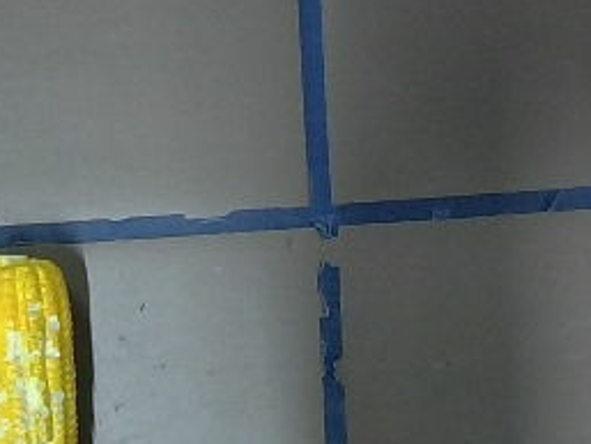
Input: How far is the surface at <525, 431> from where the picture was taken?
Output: 49.7 centimetres
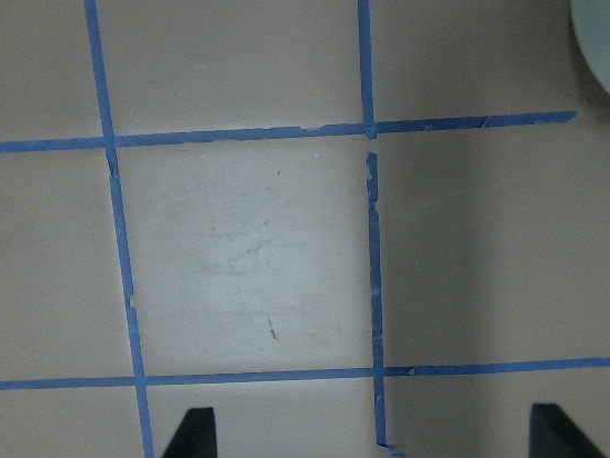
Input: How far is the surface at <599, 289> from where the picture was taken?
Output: 47.4 centimetres
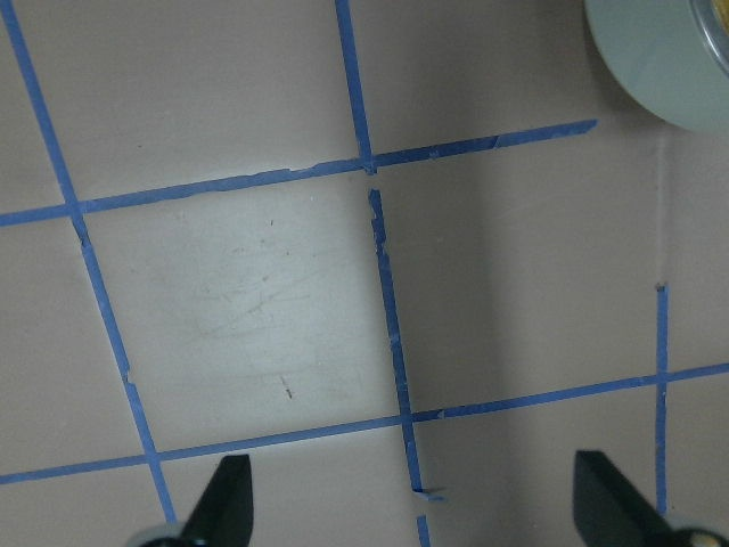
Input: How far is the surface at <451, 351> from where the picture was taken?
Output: 47.0 centimetres
